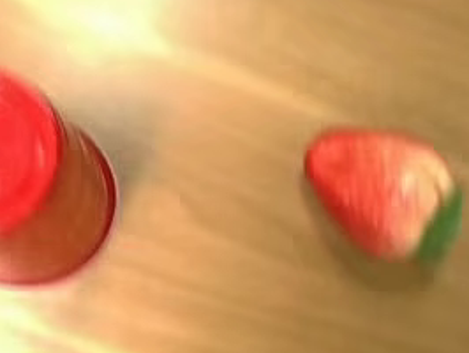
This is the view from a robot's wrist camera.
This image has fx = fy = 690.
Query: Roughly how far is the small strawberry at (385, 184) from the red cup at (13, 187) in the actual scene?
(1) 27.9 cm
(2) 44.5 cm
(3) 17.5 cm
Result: 3
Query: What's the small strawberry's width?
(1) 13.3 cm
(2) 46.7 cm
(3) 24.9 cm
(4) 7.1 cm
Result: 4
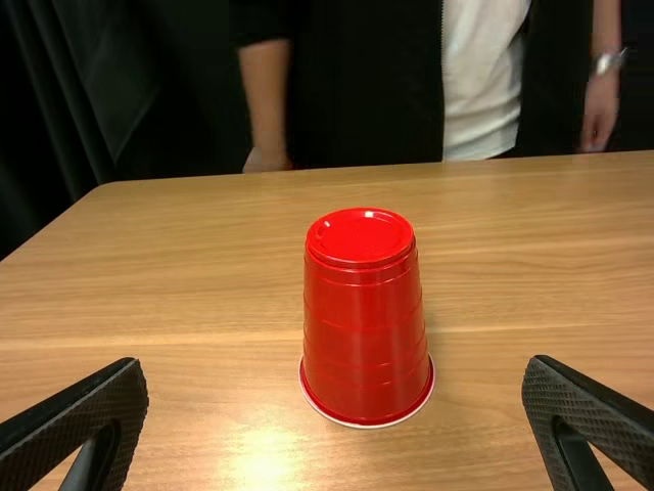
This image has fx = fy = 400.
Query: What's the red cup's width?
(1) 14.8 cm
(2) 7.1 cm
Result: 2
